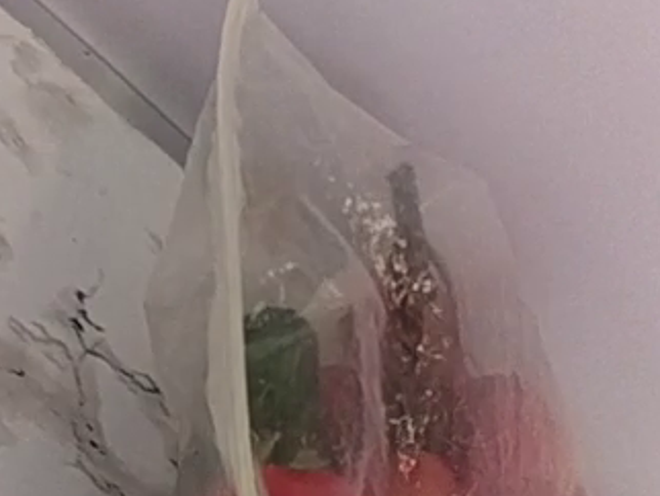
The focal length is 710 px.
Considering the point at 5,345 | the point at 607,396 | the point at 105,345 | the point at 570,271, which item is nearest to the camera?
the point at 5,345

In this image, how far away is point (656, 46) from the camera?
0.686ft

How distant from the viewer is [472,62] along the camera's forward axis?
0.23 metres

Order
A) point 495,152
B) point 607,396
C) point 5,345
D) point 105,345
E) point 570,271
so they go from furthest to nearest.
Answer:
point 607,396
point 570,271
point 495,152
point 105,345
point 5,345

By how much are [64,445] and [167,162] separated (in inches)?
4.62

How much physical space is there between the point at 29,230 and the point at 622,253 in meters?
0.22

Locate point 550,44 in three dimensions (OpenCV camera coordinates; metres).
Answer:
(0.074, -0.067, 0.222)

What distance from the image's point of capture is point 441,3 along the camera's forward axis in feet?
0.73

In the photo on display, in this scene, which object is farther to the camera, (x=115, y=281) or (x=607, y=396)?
(x=607, y=396)

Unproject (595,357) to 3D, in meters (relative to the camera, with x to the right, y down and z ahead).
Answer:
(0.126, 0.050, 0.317)

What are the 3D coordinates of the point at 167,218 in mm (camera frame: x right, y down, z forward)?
(-61, -11, 261)

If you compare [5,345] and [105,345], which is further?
[105,345]

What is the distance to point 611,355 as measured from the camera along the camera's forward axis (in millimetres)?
311

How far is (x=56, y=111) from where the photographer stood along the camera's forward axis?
24.1 cm

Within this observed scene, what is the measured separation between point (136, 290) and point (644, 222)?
0.631 feet

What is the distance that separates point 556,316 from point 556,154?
0.09 meters

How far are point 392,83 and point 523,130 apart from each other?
5.0cm

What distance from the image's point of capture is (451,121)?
25.5cm

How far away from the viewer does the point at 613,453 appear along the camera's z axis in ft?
1.19

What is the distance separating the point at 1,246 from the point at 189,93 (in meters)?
0.10

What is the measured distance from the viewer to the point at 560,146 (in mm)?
247

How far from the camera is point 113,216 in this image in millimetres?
244

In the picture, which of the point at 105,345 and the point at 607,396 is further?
the point at 607,396
